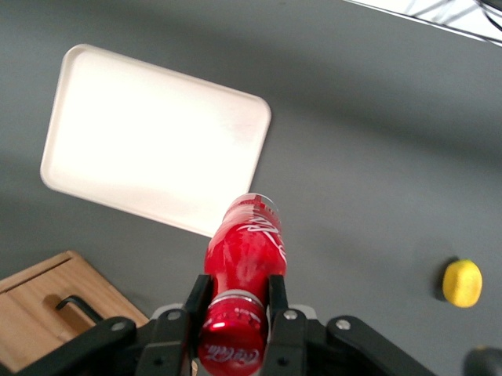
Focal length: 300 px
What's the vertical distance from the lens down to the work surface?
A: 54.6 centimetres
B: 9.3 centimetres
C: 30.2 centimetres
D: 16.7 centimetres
A
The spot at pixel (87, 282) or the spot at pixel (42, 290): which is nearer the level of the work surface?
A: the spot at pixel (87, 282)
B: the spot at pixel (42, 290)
A
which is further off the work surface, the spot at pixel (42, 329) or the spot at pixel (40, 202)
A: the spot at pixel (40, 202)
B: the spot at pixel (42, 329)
B
